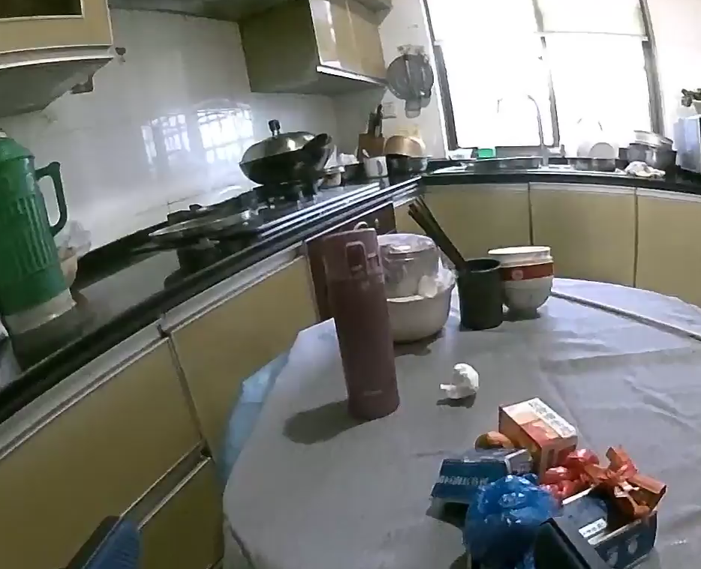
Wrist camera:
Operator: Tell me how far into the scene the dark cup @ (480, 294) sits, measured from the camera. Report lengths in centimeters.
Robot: The camera is 74.0 cm from the dark cup @ (480, 294).
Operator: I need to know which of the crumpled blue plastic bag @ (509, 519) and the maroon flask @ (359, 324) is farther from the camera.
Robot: The maroon flask, by depth.
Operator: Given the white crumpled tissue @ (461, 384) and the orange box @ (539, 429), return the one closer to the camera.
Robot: The orange box is in front.
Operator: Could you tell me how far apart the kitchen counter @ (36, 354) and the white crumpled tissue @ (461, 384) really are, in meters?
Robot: Best guess: 0.535 m.
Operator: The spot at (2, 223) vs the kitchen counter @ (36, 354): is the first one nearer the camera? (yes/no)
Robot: no
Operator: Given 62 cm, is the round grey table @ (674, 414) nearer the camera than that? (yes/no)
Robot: yes
